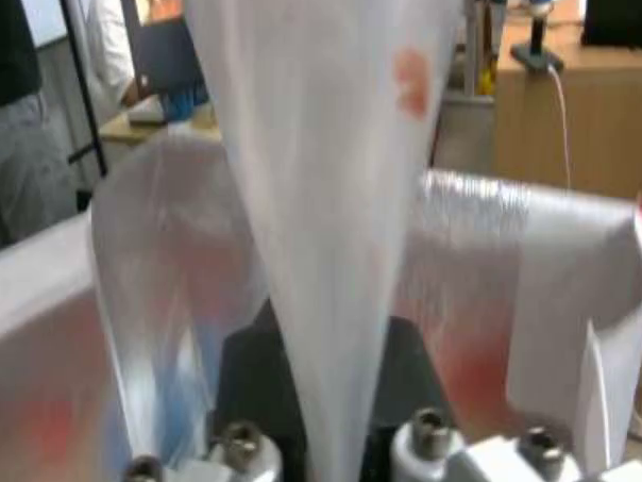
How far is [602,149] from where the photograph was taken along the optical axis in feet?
4.326

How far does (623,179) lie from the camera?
133.0 centimetres

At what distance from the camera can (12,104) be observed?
1220 mm

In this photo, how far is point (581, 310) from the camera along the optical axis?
257mm

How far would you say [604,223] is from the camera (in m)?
0.256

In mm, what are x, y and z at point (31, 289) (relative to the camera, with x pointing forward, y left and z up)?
(243, 143, -18)

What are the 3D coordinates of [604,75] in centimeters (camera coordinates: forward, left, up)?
(126.0, -63.9, 28.0)

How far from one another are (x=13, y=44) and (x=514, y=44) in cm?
125.7

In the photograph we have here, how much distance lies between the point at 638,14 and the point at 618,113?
17.3 centimetres

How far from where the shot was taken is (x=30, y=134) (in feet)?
4.099

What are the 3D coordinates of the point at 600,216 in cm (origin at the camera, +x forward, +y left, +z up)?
(25.8, -13.0, 0.8)

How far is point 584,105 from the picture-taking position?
4.254 ft

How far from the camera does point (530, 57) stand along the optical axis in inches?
52.44

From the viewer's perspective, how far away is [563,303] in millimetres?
260
